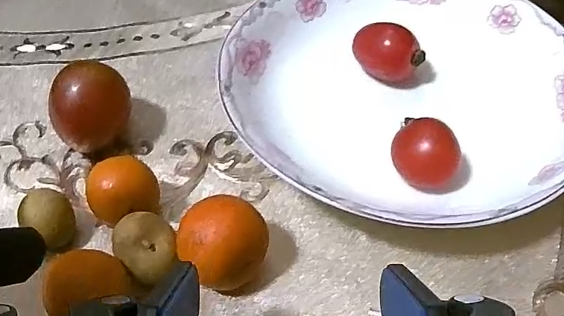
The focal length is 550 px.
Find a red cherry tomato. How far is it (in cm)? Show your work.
Position in the image: (428, 152)
Edge pixels: (394, 137), (457, 169)
Span in pixels = sqrt((457 - 394)^2 + (169 - 137)^2) = 71 px
Physical span: about 2.9 cm
Distance from the camera = focal length * physical span / span in pixels = 550 * 2.9 / 71 = 22.5 cm
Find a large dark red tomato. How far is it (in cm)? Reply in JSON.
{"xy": [88, 92], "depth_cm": 22.9}
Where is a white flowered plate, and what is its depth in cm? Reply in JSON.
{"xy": [506, 76], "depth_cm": 27.0}
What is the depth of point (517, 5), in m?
0.279
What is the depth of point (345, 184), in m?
0.227
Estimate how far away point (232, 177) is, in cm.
24.4
